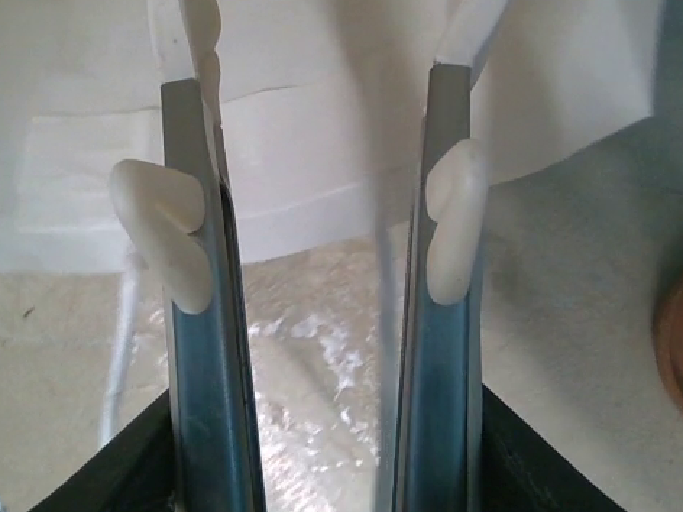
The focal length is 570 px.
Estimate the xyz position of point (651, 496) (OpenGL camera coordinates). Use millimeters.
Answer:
(99, -77, -190)

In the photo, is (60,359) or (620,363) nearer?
(620,363)

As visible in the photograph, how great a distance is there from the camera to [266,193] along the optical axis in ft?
0.703

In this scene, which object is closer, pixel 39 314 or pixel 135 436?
pixel 135 436

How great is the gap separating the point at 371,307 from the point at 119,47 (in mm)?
149

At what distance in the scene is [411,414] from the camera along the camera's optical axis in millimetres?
75

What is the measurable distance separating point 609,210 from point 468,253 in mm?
139

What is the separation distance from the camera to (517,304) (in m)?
0.198

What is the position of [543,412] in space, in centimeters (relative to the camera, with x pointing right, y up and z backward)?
(6.7, -5.2, -19.6)

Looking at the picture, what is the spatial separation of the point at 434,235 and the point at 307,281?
0.136 meters

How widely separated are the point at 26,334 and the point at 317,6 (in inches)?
7.01

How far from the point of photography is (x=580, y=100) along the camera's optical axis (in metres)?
0.196

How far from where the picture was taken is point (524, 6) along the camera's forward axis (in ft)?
0.650

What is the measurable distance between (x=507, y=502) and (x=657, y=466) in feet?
0.486

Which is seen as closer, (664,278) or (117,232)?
(664,278)

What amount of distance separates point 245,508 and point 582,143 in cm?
17.0

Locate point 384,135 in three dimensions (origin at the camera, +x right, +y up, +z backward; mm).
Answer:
(15, 44, -206)

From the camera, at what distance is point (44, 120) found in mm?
230

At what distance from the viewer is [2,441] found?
232mm

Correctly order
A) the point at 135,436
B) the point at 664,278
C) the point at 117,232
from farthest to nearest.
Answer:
1. the point at 117,232
2. the point at 664,278
3. the point at 135,436

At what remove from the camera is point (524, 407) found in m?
0.197

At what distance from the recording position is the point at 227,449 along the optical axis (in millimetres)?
75

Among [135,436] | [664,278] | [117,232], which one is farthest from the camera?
[117,232]
